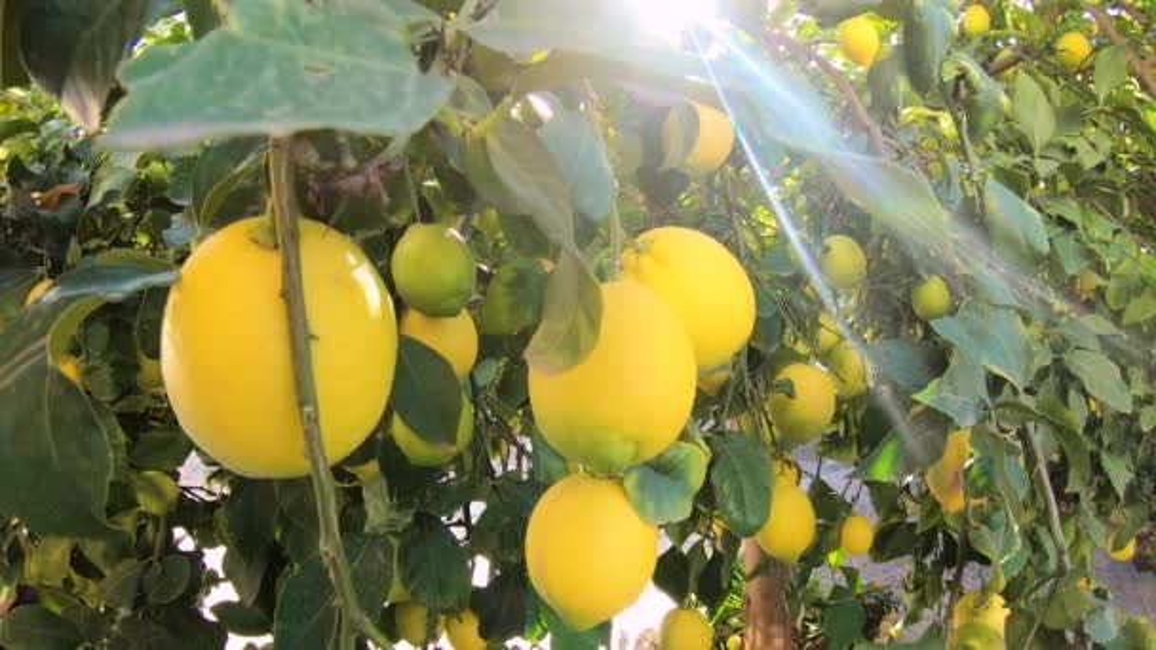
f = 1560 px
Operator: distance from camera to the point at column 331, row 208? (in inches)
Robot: Estimated at 25.1in.
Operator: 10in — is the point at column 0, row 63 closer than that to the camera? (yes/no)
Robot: No
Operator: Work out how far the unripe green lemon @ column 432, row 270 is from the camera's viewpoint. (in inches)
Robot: That's 26.8in.
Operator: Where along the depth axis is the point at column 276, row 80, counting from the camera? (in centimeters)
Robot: The point at column 276, row 80 sits about 43.3cm away.
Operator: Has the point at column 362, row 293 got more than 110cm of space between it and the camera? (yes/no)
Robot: No
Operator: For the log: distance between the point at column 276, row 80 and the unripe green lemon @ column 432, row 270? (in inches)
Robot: Roughly 9.9in in a straight line.
